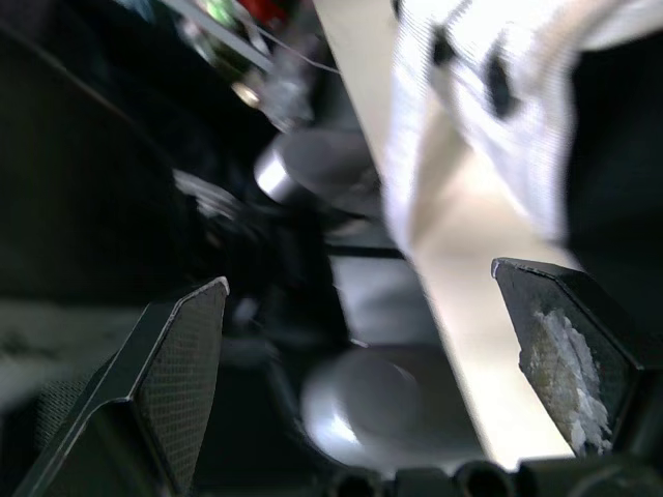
Estimate depth: the spot at pixel [512, 292]. No need to be exact. -> About 0.09 m
From where this photo was taken, how far away is the spot at pixel [554, 412]? No need to be exact. -> About 0.08 m
Give the depth of the spot at pixel [395, 357] relative to the camera. No need to be exact. -> About 0.31 m
